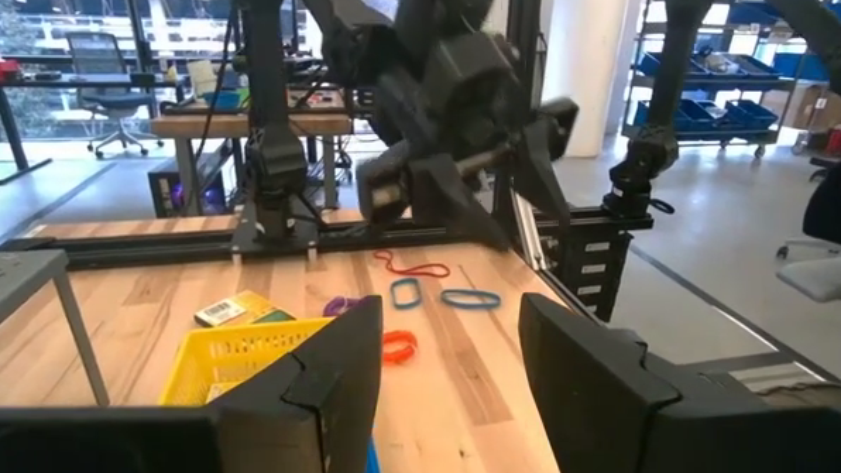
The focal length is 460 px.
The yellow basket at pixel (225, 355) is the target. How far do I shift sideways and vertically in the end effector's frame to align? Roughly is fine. left 18 centimetres, then down 19 centimetres
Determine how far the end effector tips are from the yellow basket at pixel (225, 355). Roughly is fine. 37 centimetres
